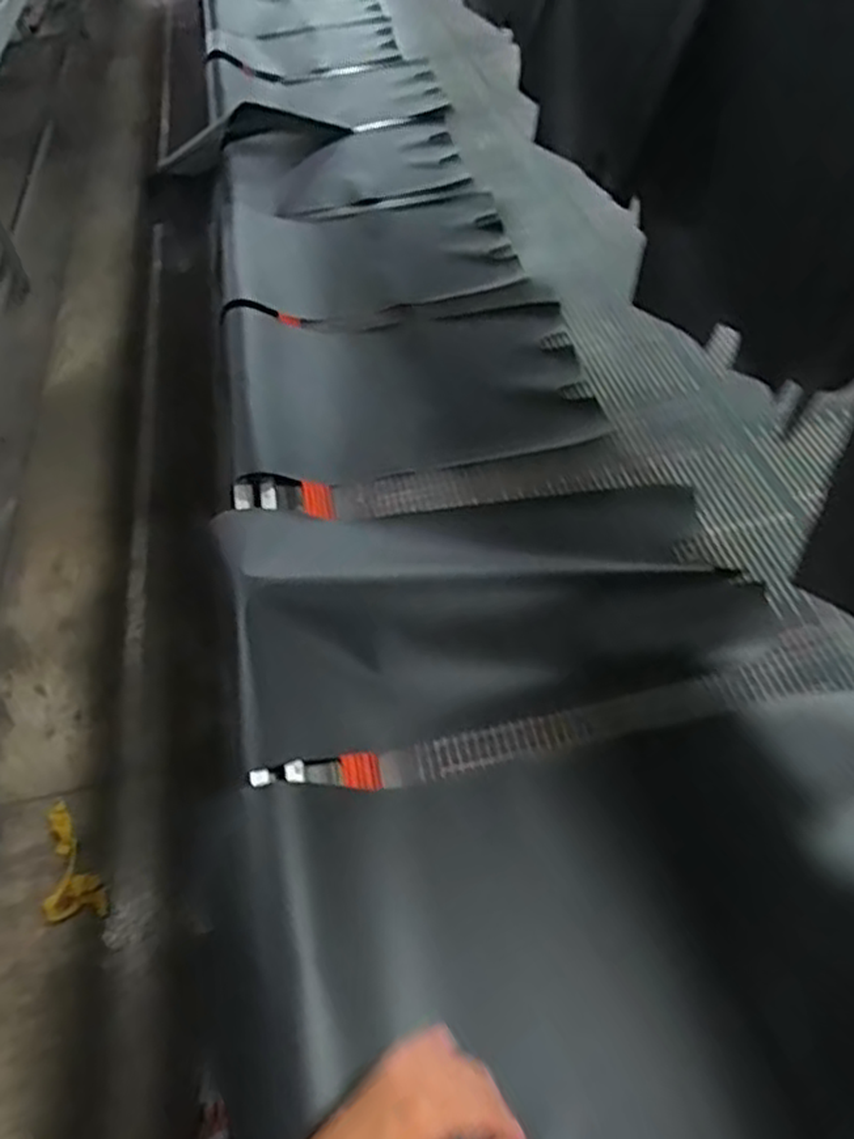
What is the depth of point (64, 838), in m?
1.48
